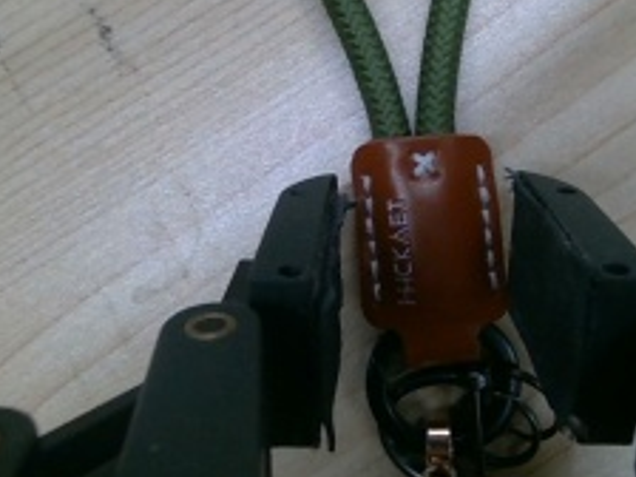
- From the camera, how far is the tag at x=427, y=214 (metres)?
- 0.089 metres
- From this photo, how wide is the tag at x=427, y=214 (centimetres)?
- 2.1 centimetres
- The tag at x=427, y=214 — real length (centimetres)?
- 3.3 centimetres
